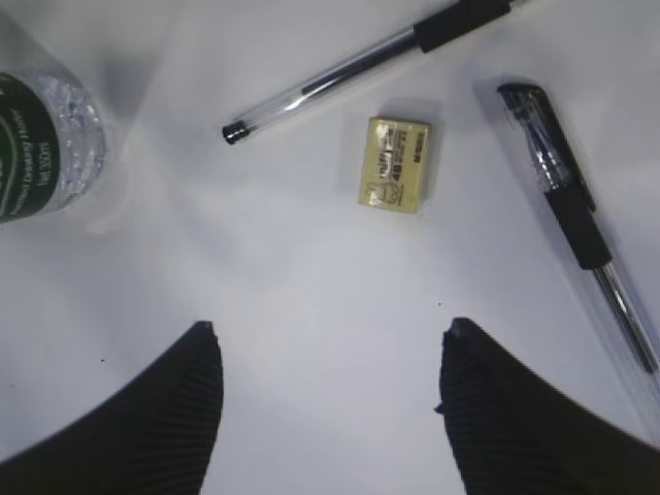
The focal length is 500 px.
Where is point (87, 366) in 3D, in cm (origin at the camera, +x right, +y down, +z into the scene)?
(-13.0, 7.4, 27.1)

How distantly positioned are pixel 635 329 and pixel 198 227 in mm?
176

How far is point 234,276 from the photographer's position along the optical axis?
0.744 ft

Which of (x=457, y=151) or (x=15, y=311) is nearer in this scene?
(x=457, y=151)

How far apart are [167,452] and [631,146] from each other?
161 millimetres

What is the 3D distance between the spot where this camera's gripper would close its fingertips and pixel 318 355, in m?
0.107

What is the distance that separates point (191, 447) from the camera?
0.096m

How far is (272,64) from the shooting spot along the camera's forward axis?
196mm

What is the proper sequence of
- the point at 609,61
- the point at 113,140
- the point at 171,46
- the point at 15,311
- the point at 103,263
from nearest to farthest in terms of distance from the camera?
the point at 609,61 < the point at 171,46 < the point at 113,140 < the point at 103,263 < the point at 15,311

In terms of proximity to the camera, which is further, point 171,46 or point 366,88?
point 171,46

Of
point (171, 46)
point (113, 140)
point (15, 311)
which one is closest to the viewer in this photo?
point (171, 46)

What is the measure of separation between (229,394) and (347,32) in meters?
0.172

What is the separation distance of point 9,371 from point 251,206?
0.633 feet

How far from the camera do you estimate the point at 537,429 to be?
7.4 centimetres

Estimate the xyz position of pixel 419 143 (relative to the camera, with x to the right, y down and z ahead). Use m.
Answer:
(0.030, -0.029, 0.175)

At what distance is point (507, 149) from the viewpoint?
0.582 feet

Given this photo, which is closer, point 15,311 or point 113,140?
point 113,140

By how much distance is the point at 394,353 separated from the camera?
21.2 centimetres

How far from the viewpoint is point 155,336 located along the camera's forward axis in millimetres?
251

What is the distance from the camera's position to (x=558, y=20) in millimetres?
163

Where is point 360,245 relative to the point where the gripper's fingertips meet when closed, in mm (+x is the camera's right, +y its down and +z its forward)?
(13, -18, 83)

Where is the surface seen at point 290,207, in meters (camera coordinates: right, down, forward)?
(-0.017, -0.008, 0.209)

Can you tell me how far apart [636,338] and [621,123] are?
2.96 inches

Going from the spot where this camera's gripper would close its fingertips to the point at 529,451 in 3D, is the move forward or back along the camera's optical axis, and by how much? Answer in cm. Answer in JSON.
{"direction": "back", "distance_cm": 5.0}

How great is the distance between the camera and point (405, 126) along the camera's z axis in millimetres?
175

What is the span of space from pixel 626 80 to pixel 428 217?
0.252ft

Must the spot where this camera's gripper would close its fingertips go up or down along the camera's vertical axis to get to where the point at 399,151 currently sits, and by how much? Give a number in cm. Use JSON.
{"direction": "up", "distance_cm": 5.2}
